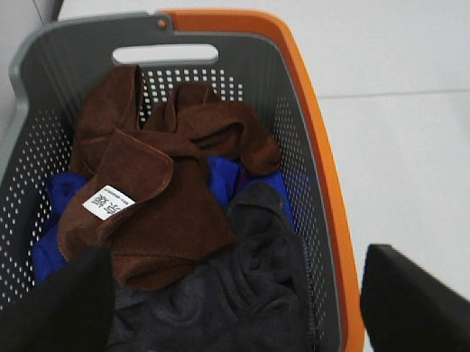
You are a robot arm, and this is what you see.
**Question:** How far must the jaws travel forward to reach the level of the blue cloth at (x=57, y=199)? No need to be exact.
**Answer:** 289 mm

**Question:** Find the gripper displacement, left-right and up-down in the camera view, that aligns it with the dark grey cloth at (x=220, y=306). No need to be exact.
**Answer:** 10 mm to the left / 172 mm down

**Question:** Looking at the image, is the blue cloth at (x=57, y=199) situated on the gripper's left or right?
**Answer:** left

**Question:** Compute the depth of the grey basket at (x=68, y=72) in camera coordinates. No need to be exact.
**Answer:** 477 mm

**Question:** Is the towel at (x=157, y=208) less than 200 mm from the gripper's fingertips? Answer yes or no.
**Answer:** no

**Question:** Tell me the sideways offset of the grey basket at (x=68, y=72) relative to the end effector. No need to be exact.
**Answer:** 174 mm to the left

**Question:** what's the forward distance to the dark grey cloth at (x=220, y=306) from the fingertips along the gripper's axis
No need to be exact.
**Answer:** 202 mm

